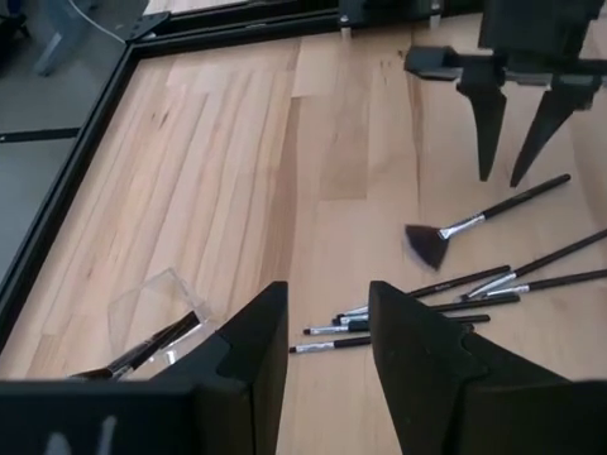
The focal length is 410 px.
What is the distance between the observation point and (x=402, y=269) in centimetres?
34.4

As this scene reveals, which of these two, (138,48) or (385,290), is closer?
(385,290)

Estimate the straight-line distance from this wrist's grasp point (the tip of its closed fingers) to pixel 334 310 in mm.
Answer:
234

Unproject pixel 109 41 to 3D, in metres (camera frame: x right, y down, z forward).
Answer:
(-1.166, -1.118, 2.418)

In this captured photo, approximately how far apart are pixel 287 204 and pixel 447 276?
0.16m

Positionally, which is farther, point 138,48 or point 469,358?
point 138,48

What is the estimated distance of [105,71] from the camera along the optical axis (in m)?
2.25

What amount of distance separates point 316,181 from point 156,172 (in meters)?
0.19

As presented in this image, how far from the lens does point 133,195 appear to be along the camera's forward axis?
45.6 centimetres

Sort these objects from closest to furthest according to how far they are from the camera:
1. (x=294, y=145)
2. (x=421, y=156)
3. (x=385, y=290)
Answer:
(x=385, y=290) < (x=421, y=156) < (x=294, y=145)

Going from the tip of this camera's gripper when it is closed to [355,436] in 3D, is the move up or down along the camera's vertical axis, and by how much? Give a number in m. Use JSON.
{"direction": "down", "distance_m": 0.126}

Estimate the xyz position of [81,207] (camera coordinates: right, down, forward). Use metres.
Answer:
(-0.257, -0.023, 0.464)

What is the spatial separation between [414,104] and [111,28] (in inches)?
103.22

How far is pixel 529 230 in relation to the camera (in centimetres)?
33.9

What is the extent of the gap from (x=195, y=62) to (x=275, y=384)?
0.57 m

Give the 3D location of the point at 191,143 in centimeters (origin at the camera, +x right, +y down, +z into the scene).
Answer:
(-13.3, -10.0, 48.3)

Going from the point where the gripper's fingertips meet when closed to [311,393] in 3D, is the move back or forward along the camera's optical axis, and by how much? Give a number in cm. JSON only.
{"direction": "forward", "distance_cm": 19.7}

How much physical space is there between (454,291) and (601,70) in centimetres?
18.2

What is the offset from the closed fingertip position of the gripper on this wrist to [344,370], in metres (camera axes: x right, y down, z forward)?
(0.024, 0.089, 0.201)

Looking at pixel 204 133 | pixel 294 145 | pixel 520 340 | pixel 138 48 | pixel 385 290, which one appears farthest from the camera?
pixel 138 48

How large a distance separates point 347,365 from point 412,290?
0.08 m

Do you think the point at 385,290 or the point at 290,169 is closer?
the point at 385,290

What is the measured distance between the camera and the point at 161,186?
455mm

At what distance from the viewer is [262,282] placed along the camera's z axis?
1.197ft

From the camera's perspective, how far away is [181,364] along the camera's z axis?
0.211 feet

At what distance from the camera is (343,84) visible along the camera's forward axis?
481mm

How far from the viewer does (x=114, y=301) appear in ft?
1.27
